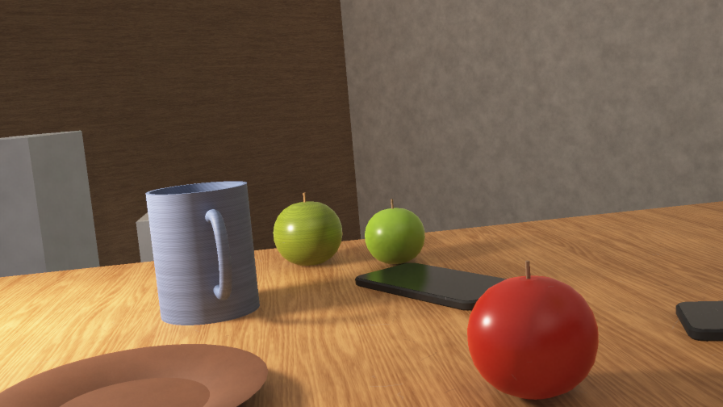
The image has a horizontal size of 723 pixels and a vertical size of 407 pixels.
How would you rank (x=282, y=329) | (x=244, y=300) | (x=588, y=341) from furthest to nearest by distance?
(x=244, y=300)
(x=282, y=329)
(x=588, y=341)

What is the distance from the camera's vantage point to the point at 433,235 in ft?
3.19

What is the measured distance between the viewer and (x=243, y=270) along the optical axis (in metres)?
0.67

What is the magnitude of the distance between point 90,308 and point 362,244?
341 mm

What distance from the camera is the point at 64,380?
503 millimetres

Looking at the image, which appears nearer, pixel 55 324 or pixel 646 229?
pixel 55 324

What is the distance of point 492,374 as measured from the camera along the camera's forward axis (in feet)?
1.38

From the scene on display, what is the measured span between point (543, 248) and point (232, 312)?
0.36 metres

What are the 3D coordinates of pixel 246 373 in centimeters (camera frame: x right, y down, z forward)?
(-7.2, 10.6, 48.2)

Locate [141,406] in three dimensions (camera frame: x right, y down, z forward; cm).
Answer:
(-13.2, 12.2, 46.5)

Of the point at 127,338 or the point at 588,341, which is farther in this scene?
the point at 127,338

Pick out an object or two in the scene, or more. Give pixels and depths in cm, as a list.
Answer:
- phone (430, 284): 68.6 cm
- mug (196, 252): 64.2 cm

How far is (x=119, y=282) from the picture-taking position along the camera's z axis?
0.85m

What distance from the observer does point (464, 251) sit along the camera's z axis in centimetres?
85.7

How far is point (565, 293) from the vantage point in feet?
1.38

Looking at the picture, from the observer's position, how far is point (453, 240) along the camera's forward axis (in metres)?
0.93

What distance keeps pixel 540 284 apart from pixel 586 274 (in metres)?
0.30

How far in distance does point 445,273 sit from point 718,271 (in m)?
0.24
